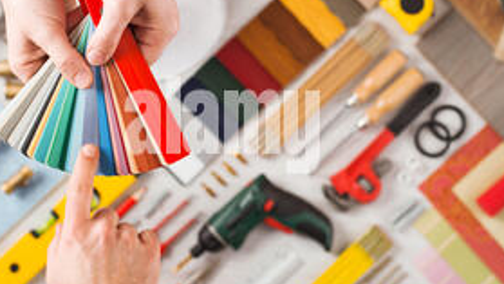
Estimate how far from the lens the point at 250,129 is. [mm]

Depth: 1365 millimetres.

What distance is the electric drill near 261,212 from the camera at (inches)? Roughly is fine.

I'd estimate 52 inches.

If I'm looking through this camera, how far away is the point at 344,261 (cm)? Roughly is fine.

Somewhere near 133 centimetres.

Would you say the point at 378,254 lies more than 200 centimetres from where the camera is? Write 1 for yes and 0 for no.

0

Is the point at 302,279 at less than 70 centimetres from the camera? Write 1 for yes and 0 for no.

0

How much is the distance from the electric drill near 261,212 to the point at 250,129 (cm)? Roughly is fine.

Approximately 12 centimetres.

